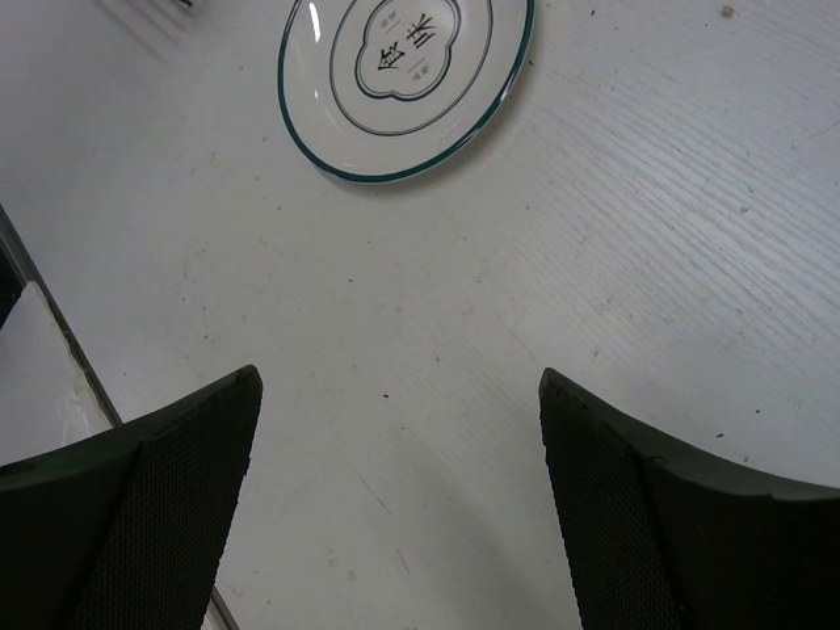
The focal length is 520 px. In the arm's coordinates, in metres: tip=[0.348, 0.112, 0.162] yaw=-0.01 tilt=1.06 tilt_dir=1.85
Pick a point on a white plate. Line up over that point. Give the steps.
White plate: pixel (389, 84)
Where the gripper would land: (528, 378)
Error right in the picture ≈ -0.086 m
Error up in the picture ≈ 0.187 m
Picture right, in the arm's axes = (cos(yaw), sin(yaw)) = (cos(-0.01), sin(-0.01)) = (1.000, -0.010)
Picture up, in the arm's axes = (-sin(yaw), cos(yaw)) = (0.010, 1.000)
Move = error right × picture right + error up × picture up = -0.086 × (1.000, -0.010) + 0.187 × (0.010, 1.000) = (-0.084, 0.188) m
Goal = tip + move = (0.348, 0.112) + (-0.084, 0.188) = (0.264, 0.300) m
Length of the move = √((-0.084)² + 0.188²) = 0.206 m
Lined up already (within 0.02 m)? 0.206 ≥ 0.02, so no
